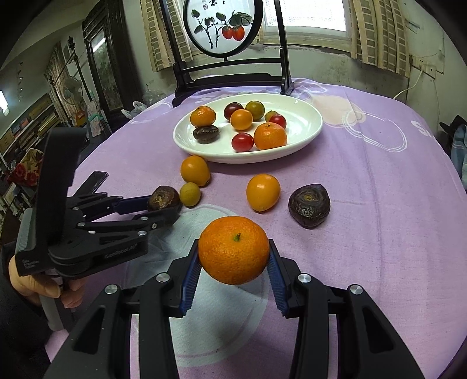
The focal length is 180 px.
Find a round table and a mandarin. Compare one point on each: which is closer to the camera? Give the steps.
Round table: pixel (379, 204), depth ≈ 16.4 cm
Mandarin: pixel (234, 253), depth ≈ 9.3 cm
Depths: 9.3 < 16.4
Answer: mandarin
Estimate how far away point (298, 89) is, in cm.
42.8
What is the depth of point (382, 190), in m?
0.174
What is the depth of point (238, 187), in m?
0.221
